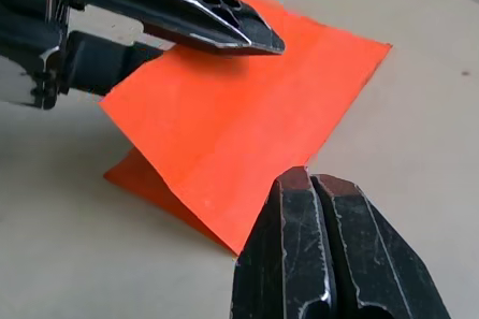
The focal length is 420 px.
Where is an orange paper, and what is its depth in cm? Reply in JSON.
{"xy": [215, 125], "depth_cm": 16.4}
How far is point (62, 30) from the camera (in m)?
0.133
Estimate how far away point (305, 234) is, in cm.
6.8
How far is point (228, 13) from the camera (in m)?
0.153
